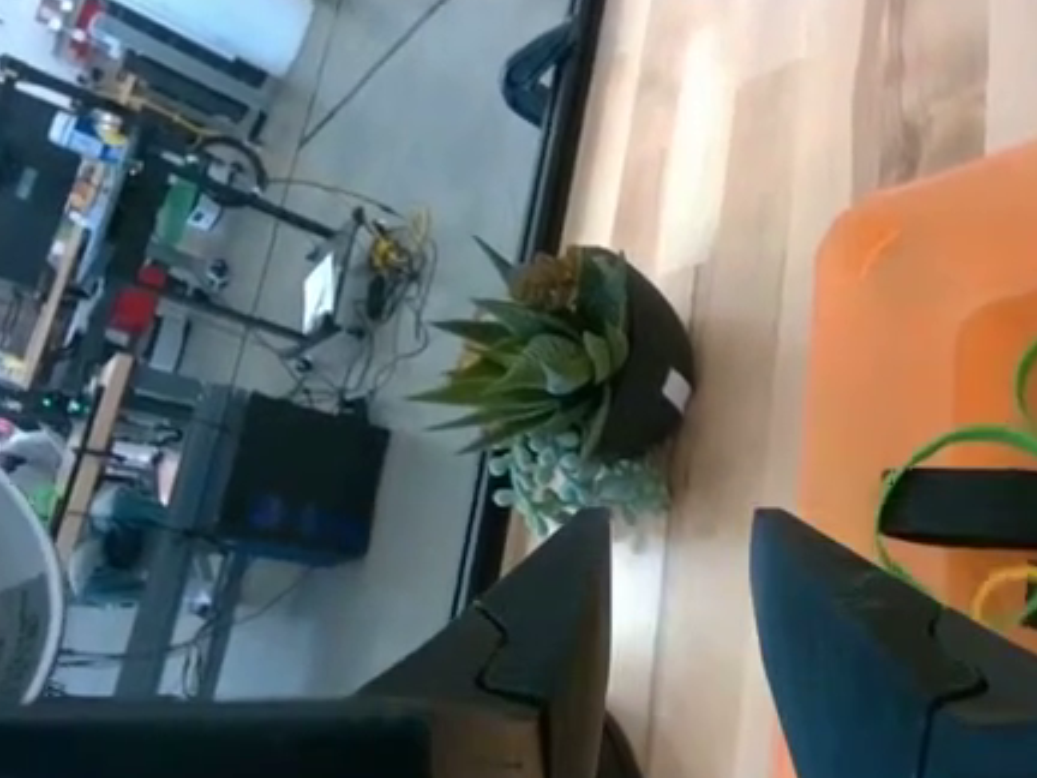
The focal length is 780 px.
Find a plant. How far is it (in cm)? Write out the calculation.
Position in the image: (548, 349)
Endpoints: (516, 441), (527, 266)
Apparent span = √((527 − 516)² + (441 − 266)²) = 175 px
Physical span ≈ 6.9 cm
Depth = focal length × physical span ÷ apparent span = 780 × 6.9 ÷ 175 = 30.8 cm
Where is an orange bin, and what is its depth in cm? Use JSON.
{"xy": [1014, 250], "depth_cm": 23.7}
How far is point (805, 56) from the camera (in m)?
0.368
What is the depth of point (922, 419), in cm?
26.1
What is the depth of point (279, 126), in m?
4.890
